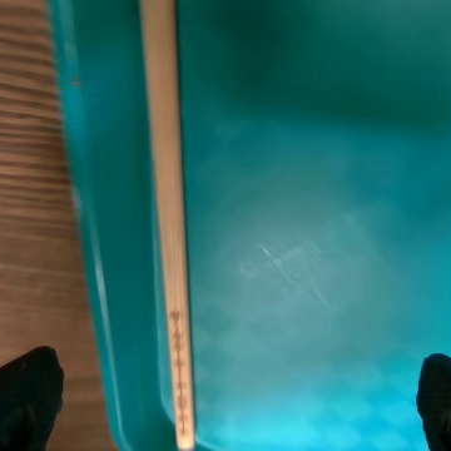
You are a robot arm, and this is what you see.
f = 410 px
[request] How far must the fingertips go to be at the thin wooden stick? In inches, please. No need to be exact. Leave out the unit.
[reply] 3
